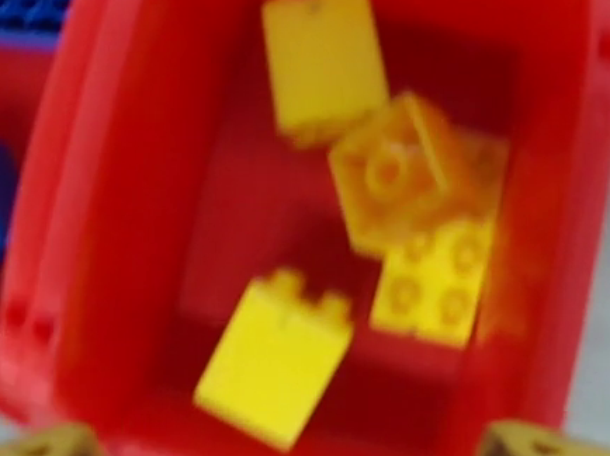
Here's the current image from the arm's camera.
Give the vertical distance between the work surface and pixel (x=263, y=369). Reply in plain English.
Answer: Its height is 3.6 centimetres.
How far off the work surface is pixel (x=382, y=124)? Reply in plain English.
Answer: It's 3.4 centimetres up.
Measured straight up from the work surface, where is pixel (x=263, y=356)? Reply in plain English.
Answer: It's 3.6 centimetres up.
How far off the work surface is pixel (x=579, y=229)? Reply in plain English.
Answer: It's 7.8 centimetres up.
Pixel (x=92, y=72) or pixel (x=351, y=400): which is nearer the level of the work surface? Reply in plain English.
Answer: Pixel (x=351, y=400) is lower.
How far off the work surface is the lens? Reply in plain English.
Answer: It's 19.6 centimetres up.
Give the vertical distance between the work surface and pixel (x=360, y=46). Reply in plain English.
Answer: It's 3.6 centimetres up.
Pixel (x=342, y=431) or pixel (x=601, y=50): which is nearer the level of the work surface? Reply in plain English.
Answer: Pixel (x=342, y=431) is lower.
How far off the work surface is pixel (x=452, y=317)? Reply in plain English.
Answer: It's 1.5 centimetres up.
